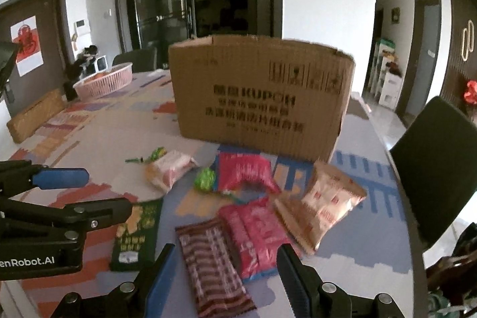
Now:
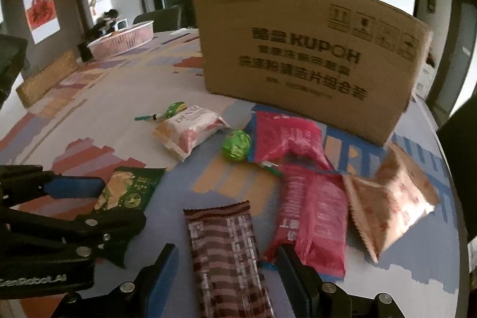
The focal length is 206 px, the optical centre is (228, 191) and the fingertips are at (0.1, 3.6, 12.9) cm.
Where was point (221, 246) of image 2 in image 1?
[204, 249]
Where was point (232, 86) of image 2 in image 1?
[201, 131]
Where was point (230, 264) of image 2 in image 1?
[211, 260]
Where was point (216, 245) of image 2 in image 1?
[200, 248]
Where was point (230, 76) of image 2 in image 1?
[199, 124]
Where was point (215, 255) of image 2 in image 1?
[200, 254]
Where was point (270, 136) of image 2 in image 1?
[228, 171]
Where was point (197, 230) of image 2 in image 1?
[186, 240]
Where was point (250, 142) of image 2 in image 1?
[214, 176]
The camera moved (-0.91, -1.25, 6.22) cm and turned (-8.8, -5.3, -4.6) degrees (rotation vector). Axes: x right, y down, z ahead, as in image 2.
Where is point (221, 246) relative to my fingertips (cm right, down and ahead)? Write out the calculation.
Same point in image 1: (204, 249)
Lens distortion: small
Without the rotation = (204, 249) rotated by (8.8, 5.3, 4.6) degrees = (220, 214)
Parallax in y = 214 − 246 = -32 px
Pixels from centre = 214 − 191 = 23 px
Depth = (focal length × move down − pixels from centre × move ahead) ÷ parallax = (206 × (-1.25) − 23 × 6.22) ÷ (-32) = (-257.5 − 143.06) ÷ (-32) = -400.56 ÷ (-32) = 12.5 cm
Right of the camera = (x − centre x) × depth ÷ focal length = (221 − 228) × 12.5 ÷ 206 = -0.4 cm
Down from the camera = (y − centre y) × depth ÷ focal length = (246 − 191) × 12.5 ÷ 206 = 3.3 cm
From the fingertips = (right, down, depth) − fingertips = (-0.4, 3.3, 12.5) − (0.1, 3.6, 12.9) = (-0.5, -0.3, -0.4) cm
Between the fingers? yes
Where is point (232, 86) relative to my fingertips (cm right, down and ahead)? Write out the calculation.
Same point in image 1: (201, 131)
Lens distortion: too large to triangulate
Depth by eye ≈ 22.2 cm
Right of the camera ≈ 0.6 cm
Down from the camera ≈ -12.5 cm
From the fingertips = (right, down, depth) − fingertips = (0.6, -12.5, 22.2) − (0.1, 3.6, 12.9) = (0.5, -16.1, 9.3) cm
Between the fingers? no
